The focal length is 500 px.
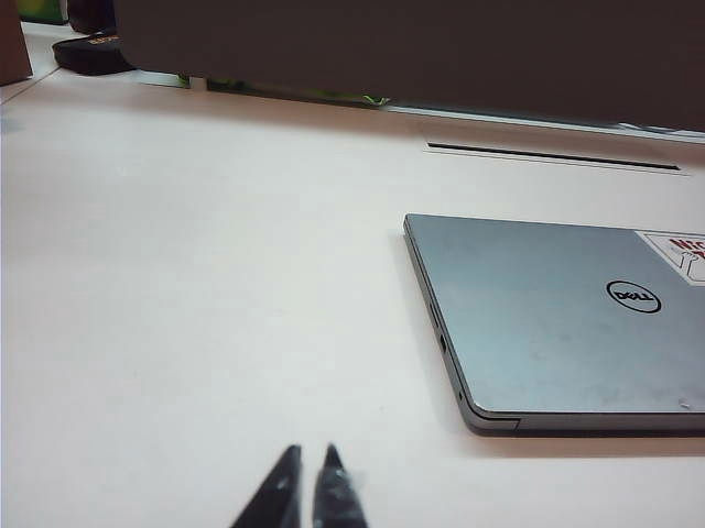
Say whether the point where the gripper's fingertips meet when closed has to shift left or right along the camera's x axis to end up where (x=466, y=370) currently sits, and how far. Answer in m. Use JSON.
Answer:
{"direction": "right", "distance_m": 0.072}

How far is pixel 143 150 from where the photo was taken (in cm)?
54.5

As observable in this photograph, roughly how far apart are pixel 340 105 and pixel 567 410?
60.8 cm

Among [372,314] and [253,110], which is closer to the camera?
[372,314]

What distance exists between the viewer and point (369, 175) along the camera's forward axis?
57.2cm

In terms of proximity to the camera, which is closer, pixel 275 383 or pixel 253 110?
pixel 275 383

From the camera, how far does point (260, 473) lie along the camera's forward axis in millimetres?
251

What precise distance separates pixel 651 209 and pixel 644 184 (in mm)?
83

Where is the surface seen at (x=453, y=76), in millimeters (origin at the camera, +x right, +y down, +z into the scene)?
(136, -282, 749)

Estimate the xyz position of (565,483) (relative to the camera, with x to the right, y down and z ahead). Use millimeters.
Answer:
(110, 118, 271)

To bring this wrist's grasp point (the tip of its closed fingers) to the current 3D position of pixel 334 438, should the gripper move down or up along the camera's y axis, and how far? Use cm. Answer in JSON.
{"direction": "down", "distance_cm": 5.7}

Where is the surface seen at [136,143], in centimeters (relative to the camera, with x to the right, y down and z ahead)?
(-25.0, -13.5, 55.6)

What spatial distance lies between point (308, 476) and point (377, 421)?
5.2 cm

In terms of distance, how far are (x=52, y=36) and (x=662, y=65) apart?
1.00 m

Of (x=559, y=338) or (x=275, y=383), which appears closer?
(x=275, y=383)

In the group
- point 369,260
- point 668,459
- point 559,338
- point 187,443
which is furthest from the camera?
point 369,260

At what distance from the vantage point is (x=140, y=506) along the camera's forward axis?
23.0 centimetres

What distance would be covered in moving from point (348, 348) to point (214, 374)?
8.7 cm

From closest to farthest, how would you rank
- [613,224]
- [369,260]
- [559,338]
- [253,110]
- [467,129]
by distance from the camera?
[559,338]
[369,260]
[613,224]
[253,110]
[467,129]

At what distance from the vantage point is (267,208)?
1.561 feet

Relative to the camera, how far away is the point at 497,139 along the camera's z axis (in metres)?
0.74

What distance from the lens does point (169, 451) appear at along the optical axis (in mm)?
254

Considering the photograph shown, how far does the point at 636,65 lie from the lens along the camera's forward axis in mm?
758

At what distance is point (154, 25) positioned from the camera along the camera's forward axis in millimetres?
681

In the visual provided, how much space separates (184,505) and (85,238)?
251 mm

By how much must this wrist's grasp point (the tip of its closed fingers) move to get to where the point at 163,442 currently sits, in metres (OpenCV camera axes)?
(-0.093, 0.053, 0.163)

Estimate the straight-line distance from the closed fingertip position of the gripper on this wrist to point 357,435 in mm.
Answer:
191
